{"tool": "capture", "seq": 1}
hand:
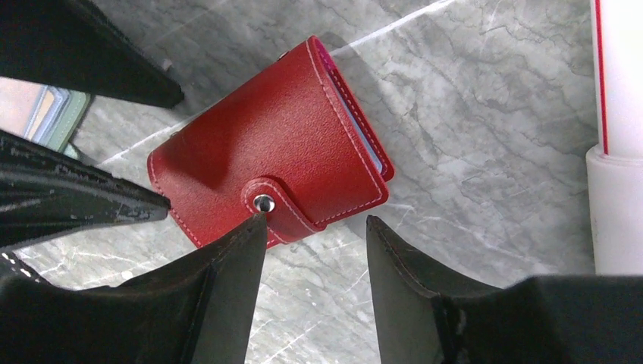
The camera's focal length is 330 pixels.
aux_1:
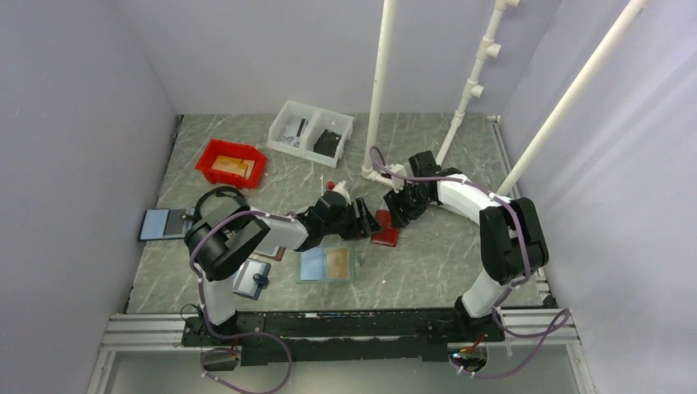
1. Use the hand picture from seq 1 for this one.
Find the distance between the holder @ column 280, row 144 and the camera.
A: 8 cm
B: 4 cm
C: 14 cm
C
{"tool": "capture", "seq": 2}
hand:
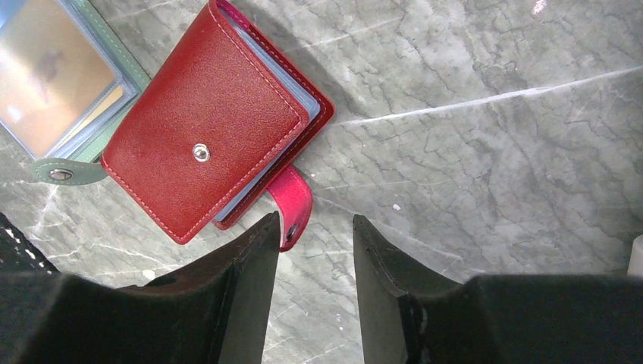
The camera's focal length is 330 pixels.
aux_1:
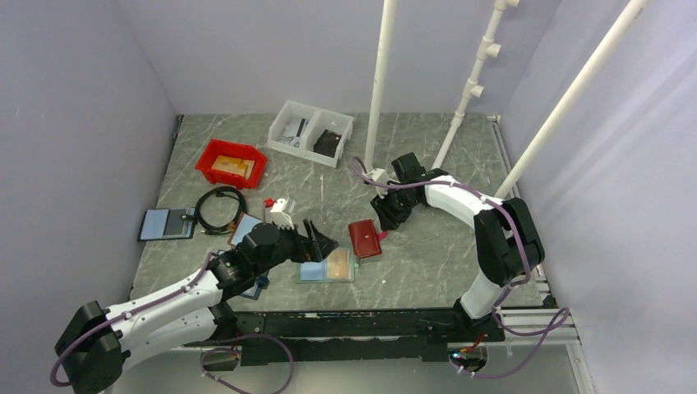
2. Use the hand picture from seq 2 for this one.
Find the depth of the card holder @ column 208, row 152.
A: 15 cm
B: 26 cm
A
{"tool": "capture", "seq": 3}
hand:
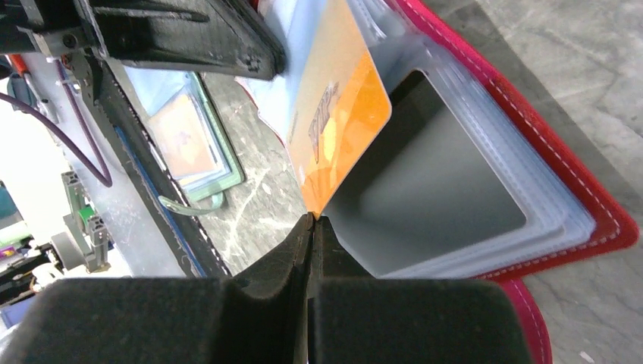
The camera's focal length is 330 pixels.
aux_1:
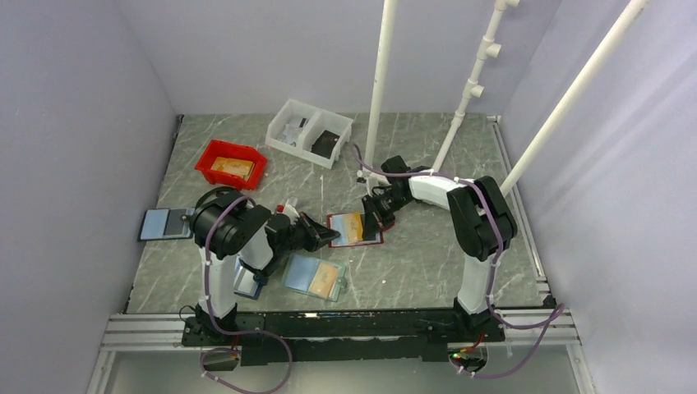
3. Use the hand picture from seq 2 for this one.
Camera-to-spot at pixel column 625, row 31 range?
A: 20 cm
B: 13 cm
B
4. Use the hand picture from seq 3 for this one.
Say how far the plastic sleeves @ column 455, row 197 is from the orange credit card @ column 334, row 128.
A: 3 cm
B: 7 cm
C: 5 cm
C
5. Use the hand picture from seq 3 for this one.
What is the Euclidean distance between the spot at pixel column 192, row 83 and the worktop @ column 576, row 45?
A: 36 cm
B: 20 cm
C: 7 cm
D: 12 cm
B
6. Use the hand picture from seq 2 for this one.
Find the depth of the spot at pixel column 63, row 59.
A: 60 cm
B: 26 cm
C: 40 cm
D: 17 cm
D
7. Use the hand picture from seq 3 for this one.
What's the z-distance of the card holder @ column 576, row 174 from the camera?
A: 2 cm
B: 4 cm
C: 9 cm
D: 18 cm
C
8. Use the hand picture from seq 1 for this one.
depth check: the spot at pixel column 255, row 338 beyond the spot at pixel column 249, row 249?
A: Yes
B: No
A
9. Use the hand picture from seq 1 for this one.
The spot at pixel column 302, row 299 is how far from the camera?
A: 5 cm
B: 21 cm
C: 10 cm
B
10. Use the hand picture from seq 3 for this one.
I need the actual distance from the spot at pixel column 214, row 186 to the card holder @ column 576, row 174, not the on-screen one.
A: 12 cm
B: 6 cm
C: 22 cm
C
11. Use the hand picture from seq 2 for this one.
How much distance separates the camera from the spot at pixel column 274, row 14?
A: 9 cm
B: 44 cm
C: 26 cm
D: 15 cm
D
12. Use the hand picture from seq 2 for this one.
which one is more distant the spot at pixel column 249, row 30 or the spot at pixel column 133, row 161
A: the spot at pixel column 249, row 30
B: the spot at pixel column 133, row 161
B
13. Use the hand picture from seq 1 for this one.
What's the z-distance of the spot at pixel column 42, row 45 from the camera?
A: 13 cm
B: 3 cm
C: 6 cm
A
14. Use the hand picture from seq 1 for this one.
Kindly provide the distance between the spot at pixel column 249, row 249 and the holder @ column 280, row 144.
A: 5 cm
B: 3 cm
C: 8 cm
A
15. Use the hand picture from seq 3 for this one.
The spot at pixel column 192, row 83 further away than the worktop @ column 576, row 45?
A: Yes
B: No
A
